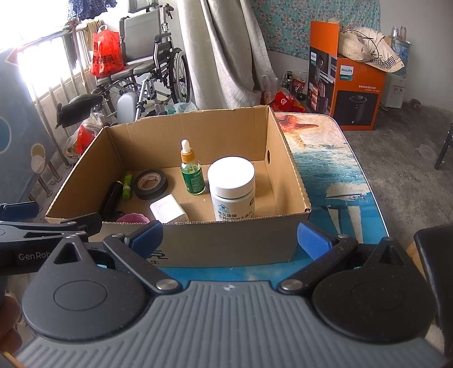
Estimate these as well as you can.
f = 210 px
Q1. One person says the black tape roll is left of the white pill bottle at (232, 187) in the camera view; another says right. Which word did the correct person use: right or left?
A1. left

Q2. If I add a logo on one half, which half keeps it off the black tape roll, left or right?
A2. right

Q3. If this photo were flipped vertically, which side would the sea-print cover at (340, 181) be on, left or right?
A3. right

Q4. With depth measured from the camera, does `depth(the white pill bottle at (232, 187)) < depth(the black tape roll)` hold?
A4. yes

